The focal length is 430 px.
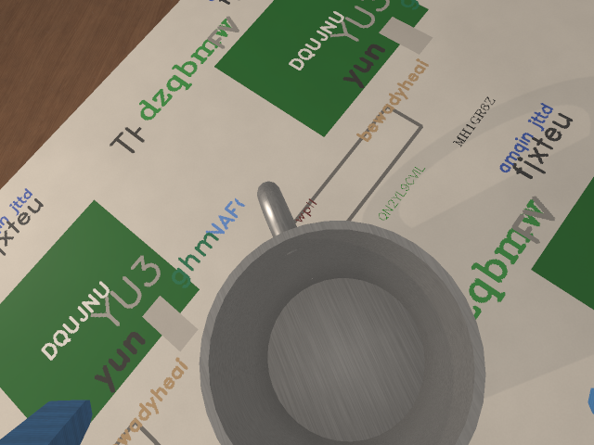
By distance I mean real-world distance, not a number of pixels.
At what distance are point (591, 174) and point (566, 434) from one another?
13.6 cm

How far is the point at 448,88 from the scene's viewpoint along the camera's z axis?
266mm

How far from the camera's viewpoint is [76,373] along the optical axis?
244 millimetres

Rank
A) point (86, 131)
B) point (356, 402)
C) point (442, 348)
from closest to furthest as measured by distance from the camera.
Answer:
1. point (442, 348)
2. point (356, 402)
3. point (86, 131)

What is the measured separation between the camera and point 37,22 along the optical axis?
1.479m

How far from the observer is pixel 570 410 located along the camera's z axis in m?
0.208

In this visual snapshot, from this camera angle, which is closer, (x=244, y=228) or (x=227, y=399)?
(x=227, y=399)

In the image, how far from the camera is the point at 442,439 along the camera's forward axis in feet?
0.444

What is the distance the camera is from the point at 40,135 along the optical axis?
1339 mm

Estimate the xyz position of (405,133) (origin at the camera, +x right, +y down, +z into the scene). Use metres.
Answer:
(0.065, -0.054, 0.261)

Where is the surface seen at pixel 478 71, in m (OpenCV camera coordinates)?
(0.112, -0.093, 0.267)

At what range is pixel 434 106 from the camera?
0.866ft

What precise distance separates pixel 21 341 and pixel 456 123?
11.32 inches

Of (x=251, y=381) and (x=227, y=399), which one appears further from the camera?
(x=251, y=381)

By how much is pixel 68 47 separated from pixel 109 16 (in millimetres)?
171

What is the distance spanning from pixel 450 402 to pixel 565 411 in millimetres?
102

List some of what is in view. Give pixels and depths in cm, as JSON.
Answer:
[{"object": "mug", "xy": [340, 341], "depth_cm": 22.7}]

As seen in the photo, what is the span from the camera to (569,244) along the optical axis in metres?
0.230
